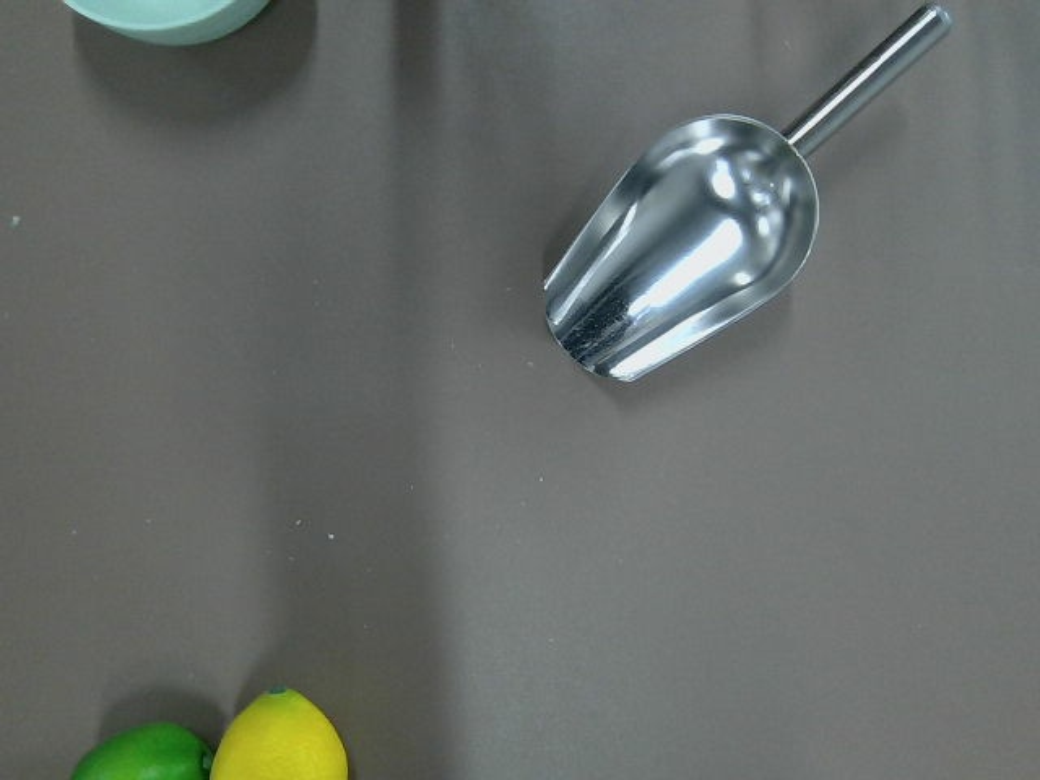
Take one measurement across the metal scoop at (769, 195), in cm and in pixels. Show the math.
Physical size ≈ 8.3 cm
Edge pixels: (697, 119), (813, 242)
Size in pixels = √((813 - 697)² + (242 - 119)²) = 169 px
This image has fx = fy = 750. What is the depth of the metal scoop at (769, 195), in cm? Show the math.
Distance = focal length · physical size / size in pixels = 750 · 8.3 / 169 = 36.8 cm
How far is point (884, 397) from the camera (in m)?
0.403
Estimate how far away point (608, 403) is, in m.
0.406
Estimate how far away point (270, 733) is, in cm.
36.0
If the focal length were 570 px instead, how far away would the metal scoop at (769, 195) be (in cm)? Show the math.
Distance = focal length · physical size / size in pixels = 570 · 8.3 / 169 = 28.0 cm
